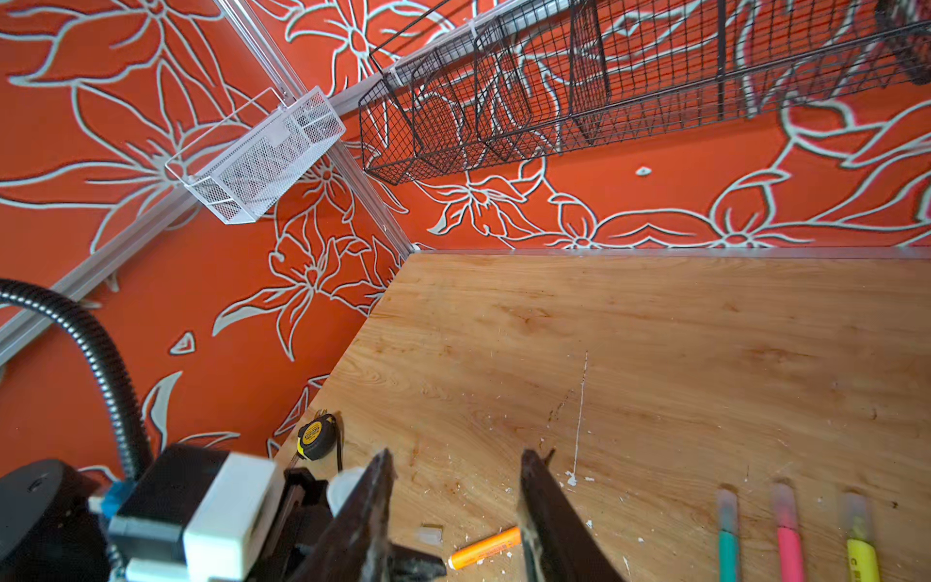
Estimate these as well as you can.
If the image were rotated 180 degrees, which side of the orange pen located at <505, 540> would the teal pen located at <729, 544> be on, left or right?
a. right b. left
b
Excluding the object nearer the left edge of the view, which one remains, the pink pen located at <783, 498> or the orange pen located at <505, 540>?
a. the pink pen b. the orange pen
a
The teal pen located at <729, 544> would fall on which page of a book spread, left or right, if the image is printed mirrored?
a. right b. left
b
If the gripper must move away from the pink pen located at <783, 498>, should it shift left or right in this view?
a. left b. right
a
